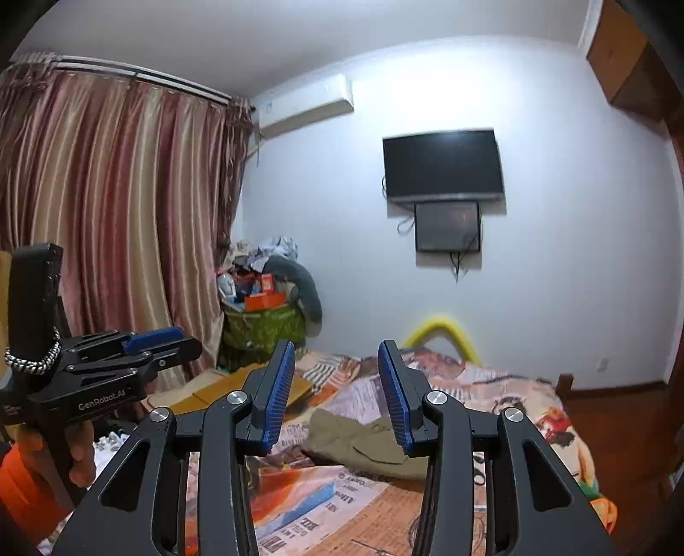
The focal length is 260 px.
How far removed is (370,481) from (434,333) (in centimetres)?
128.8

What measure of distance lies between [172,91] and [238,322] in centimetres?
197.7

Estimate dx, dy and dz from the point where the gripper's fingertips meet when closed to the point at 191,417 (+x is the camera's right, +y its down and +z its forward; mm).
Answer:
(-48, 7, -60)

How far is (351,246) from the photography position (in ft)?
5.956

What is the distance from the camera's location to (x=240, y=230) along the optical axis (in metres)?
2.294

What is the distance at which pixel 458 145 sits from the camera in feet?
4.282

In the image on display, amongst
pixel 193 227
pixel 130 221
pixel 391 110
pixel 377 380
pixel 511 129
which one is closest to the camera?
pixel 377 380

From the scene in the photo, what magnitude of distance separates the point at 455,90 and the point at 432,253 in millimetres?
1158

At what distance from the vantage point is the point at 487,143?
47.88 inches

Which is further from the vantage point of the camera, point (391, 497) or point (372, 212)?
point (372, 212)

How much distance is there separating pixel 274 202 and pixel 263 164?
16.20 inches

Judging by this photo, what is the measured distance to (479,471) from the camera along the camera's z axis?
0.388 metres

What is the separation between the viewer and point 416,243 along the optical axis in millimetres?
1524

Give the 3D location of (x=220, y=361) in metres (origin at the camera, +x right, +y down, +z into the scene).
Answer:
(-0.882, 0.603, 1.852)

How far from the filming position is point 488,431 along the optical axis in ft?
0.204

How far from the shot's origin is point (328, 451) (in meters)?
0.498

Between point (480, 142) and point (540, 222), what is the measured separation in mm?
596

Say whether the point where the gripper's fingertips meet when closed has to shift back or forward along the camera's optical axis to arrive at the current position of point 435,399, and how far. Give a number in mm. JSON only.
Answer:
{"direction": "back", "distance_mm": 55}

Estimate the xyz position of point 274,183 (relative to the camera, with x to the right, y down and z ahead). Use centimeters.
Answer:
(-50.8, -84.7, 208.6)

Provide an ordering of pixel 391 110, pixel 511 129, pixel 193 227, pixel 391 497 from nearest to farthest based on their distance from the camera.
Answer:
pixel 391 497 → pixel 511 129 → pixel 391 110 → pixel 193 227

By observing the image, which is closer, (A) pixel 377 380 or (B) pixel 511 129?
(A) pixel 377 380

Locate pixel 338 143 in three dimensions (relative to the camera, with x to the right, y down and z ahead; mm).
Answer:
(30, -1038, 1756)

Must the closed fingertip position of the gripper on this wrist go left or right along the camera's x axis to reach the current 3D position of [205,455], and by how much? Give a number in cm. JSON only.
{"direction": "left", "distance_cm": 3.4}

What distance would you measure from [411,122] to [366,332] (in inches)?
58.99

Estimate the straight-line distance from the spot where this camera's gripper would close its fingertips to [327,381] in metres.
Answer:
1.056

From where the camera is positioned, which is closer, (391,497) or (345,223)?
(391,497)

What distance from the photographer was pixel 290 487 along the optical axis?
419 millimetres
